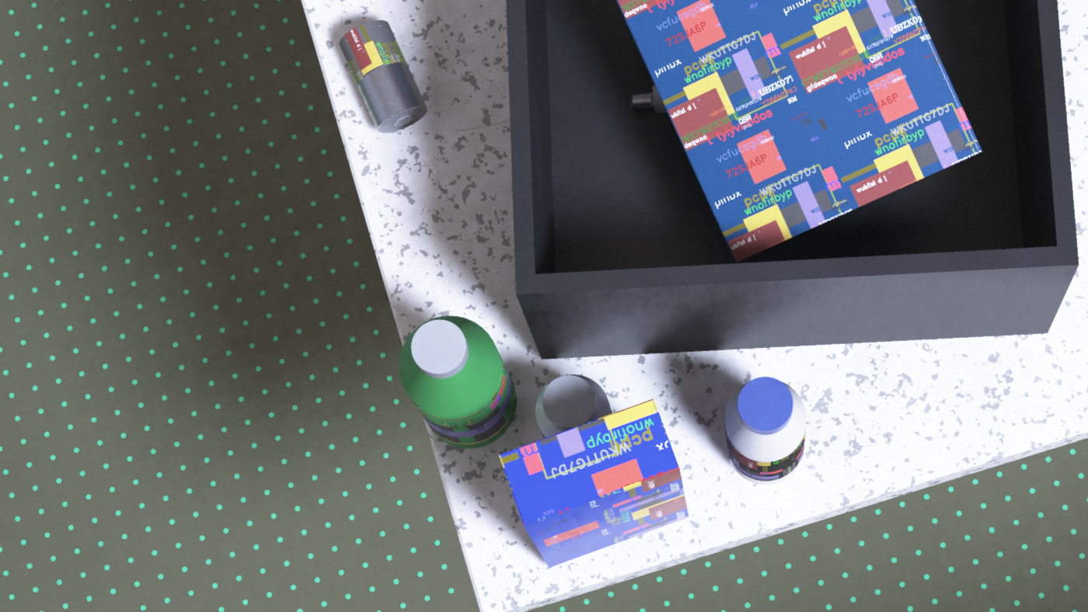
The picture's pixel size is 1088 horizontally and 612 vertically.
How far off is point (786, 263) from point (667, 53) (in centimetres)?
15.7

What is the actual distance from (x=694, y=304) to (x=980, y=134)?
0.24m

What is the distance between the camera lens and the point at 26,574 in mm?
2373

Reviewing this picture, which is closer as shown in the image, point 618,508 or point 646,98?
point 618,508

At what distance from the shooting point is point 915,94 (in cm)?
150.8

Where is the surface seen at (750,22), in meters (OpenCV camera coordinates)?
(0.115, -0.158, 1.530)

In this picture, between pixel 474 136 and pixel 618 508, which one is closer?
pixel 618 508

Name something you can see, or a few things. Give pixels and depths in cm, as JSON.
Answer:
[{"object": "bottle", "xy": [458, 381], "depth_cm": 150.1}, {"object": "box", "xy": [597, 484], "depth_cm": 144.3}]

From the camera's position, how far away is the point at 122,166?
8.039ft

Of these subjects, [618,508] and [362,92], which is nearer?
[618,508]

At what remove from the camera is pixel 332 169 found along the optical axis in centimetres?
243.4

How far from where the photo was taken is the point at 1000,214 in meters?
1.63

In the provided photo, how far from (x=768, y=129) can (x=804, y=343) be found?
5.95 inches

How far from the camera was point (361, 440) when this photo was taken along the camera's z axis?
237.6 cm

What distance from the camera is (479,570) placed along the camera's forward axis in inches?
63.47

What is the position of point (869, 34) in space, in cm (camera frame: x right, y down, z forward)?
(18.0, -15.0, 151.1)

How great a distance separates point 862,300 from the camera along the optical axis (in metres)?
1.51

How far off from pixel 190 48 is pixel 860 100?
1.08 m
